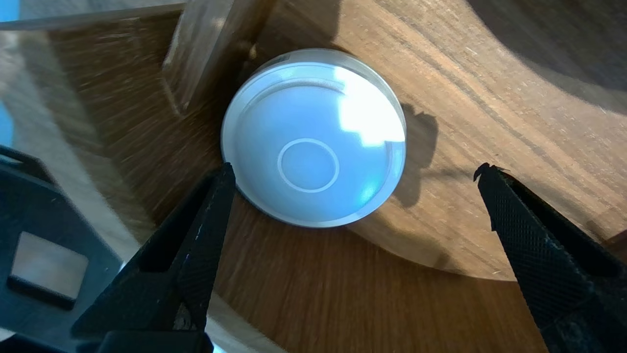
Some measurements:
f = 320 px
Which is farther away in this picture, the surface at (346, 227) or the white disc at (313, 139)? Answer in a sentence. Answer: Ranking the surface at (346, 227) and the white disc at (313, 139) by depth, the farther comes out as the surface at (346, 227).
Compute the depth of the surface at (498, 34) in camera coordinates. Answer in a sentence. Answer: Along the camera's viewing axis, the surface at (498, 34) is 14.8 cm out.
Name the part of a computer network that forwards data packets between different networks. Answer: A router
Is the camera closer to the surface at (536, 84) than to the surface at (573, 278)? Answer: Nope.
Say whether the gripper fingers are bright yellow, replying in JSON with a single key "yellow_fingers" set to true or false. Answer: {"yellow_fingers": false}
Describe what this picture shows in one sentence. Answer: A round, shiny, whitish object with a circle marked on its top sits on a brown wood-grain surface, with black gripper fingers reaching in from either side.
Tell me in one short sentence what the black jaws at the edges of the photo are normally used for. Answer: They are normally used for gripping and picking up objects.
